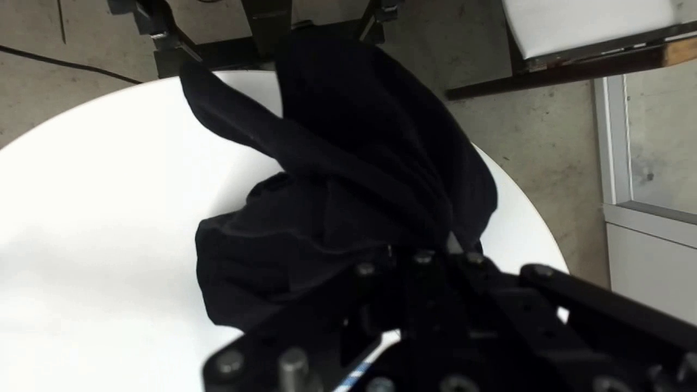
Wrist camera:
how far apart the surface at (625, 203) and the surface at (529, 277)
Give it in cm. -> approx. 134.1 cm
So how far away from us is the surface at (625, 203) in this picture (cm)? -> approx. 120.7 cm
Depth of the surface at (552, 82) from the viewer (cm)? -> approx. 76.7 cm
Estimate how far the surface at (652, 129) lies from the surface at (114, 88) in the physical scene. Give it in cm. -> approx. 154.5 cm
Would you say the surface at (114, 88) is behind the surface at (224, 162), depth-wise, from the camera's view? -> yes
